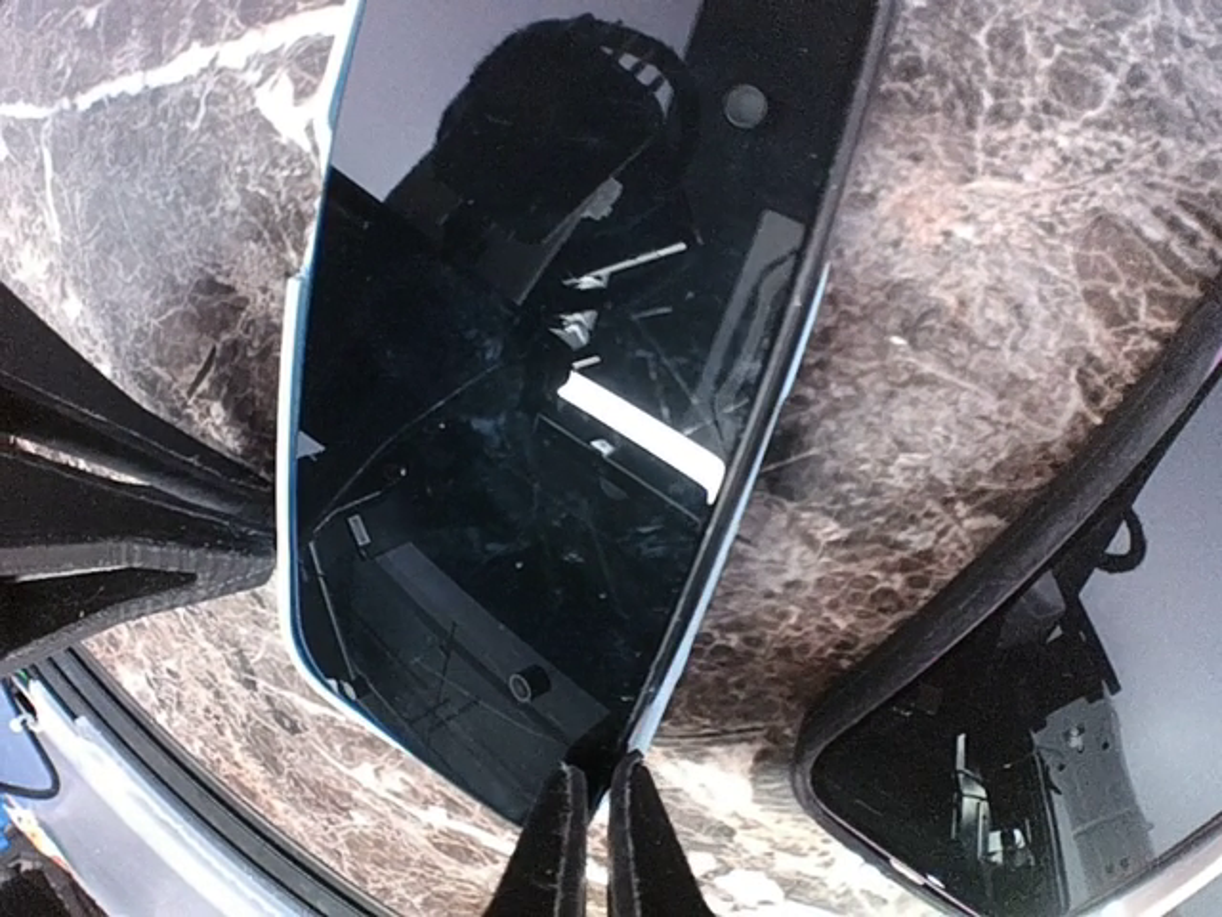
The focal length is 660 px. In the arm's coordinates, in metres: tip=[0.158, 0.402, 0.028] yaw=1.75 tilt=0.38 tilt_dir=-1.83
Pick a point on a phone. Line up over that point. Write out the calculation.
Phone: pixel (562, 285)
Going straight down, the gripper lands at: (595, 792)
Error right in the picture ≈ -0.006 m
Error up in the picture ≈ 0.075 m
Picture right, in the arm's axes = (cos(yaw), sin(yaw)) = (cos(1.75), sin(1.75)) = (-0.178, 0.984)
Picture up, in the arm's axes = (-sin(yaw), cos(yaw)) = (-0.984, -0.178)
Move = error right * picture right + error up * picture up = -0.006 * (-0.178, 0.984) + 0.075 * (-0.984, -0.178) = (-0.073, -0.019) m
Target = tip + move = (0.158, 0.402) + (-0.073, -0.019) = (0.085, 0.383) m
Distance to move = sqrt((-0.073)^2 + (-0.019)^2) = 0.075 m
Already lined up (within 0.02 m)? 0.075 >= 0.02, so no
